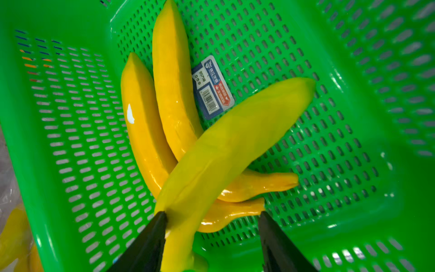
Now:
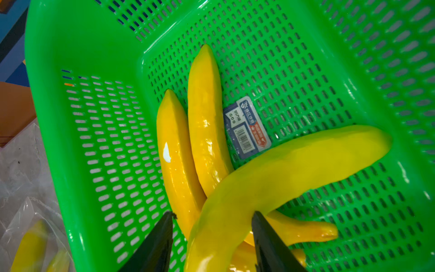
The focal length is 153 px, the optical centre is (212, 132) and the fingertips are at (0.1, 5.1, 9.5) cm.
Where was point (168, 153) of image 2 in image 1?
[131, 114]
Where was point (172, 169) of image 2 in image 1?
[136, 130]
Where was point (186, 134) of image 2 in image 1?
[151, 97]
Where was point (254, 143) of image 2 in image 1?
[218, 103]
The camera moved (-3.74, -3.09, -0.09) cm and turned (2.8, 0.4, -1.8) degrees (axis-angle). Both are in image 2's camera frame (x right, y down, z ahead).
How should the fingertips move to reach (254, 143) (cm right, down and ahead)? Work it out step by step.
Match in image 1: (218, 103)
Lens distortion: small
Without the rotation = (218, 103) rotated by (-2.8, -0.4, 1.8) degrees = (218, 111)
Shift in x = 218 - 254 = -36 px
Pixels from centre = 218 - 212 = 6 px
Depth = (focal length · move right - pixels from centre · move ahead) / shift = (153 · (-3.74) - 6 · (-0.09)) / (-36) = (-572.22 - (-0.54)) / (-36) = -571.68 / (-36) = 15.9 cm
Right of the camera = (x - centre x) · depth / focal length = (254 - 212) · 15.9 / 153 = 4.4 cm
Down from the camera = (y - centre y) · depth / focal length = (143 - 132) · 15.9 / 153 = 1.1 cm
From the fingertips = (right, down, depth) - fingertips = (4.4, 1.1, 15.9) - (0.1, 5.1, 9.5) = (4.3, -4.0, 6.4) cm
If I closed now, would that point be between the fingertips? no
